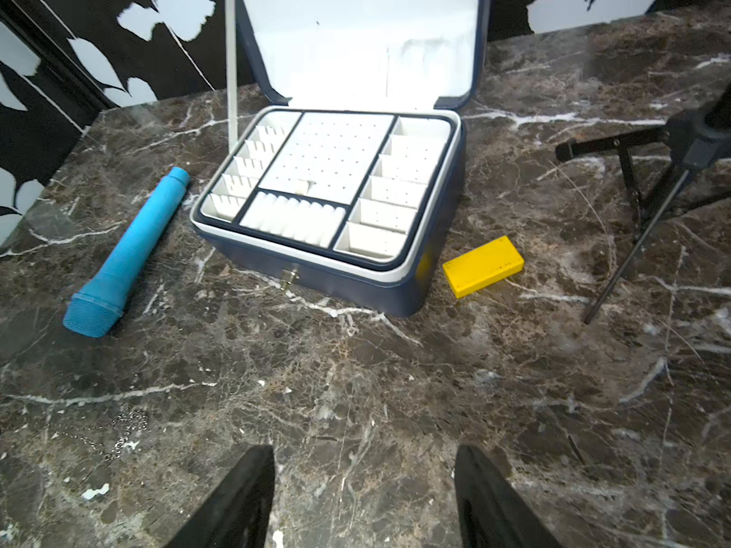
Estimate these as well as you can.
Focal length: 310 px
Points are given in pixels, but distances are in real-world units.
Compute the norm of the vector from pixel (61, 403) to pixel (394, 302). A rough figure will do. ~15 inches
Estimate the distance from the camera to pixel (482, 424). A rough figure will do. ~9 inches
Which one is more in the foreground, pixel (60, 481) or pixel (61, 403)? pixel (60, 481)
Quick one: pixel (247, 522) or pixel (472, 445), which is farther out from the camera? pixel (472, 445)
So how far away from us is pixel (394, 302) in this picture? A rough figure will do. ~10 inches
